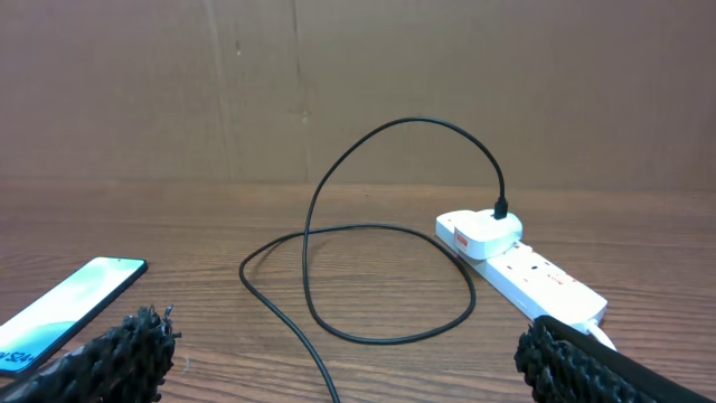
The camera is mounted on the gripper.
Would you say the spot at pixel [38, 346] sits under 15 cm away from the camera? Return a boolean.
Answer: false
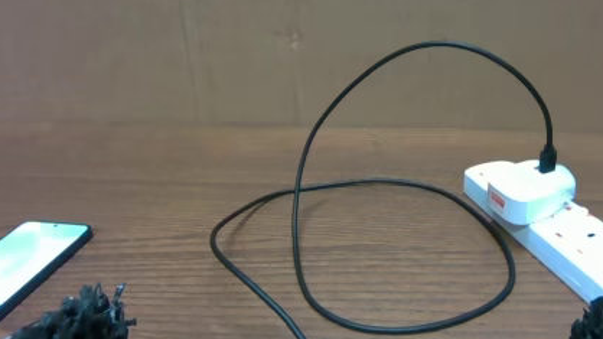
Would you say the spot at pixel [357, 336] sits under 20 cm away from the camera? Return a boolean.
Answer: false
